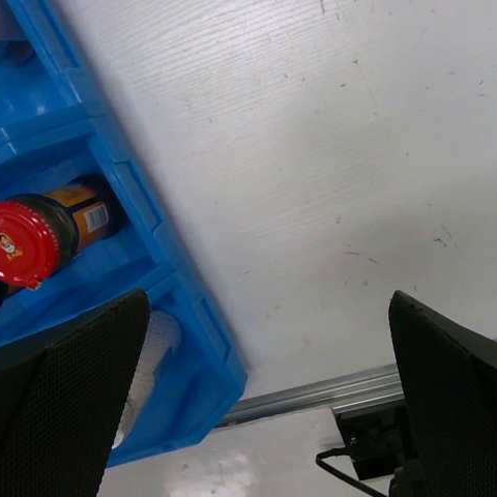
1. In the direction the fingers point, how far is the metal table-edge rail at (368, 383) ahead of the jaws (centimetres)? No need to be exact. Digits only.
10
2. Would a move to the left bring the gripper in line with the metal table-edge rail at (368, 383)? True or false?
False.
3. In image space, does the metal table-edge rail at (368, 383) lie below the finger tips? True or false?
True.
